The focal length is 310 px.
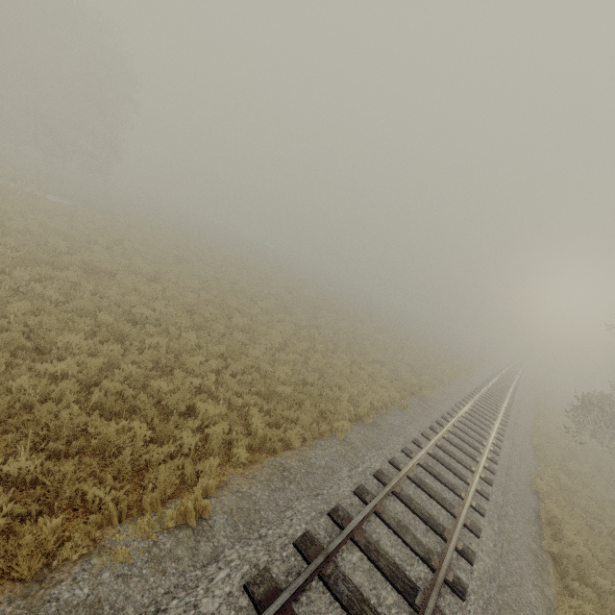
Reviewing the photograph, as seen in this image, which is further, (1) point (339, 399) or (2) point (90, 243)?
(2) point (90, 243)

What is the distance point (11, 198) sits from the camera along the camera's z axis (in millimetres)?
16078

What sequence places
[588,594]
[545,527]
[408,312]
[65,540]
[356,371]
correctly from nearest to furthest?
[65,540] < [588,594] < [545,527] < [356,371] < [408,312]

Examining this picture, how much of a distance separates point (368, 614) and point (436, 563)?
2.16m

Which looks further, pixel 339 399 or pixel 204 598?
pixel 339 399

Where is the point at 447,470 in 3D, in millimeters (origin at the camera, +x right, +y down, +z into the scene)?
(4348, 5065, 9562)

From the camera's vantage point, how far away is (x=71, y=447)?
556 centimetres

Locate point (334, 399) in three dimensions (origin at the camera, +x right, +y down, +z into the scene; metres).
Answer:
(1.01, 3.39, 11.38)

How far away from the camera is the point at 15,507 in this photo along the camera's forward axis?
170 inches

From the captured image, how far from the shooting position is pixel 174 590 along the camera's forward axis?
3893 mm

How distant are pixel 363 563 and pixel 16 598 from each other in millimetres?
4719

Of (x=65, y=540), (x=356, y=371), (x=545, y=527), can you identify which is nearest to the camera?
(x=65, y=540)

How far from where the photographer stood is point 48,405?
19.3 ft

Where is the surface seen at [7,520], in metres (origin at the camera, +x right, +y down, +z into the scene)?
(-3.93, 2.79, 4.03)

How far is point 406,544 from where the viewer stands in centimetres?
604

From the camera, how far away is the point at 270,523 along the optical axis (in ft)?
17.6

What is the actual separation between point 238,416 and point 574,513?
13.1m

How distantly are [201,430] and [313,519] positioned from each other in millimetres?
3268

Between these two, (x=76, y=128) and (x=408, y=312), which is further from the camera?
(x=408, y=312)

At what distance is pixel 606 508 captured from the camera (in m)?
13.1
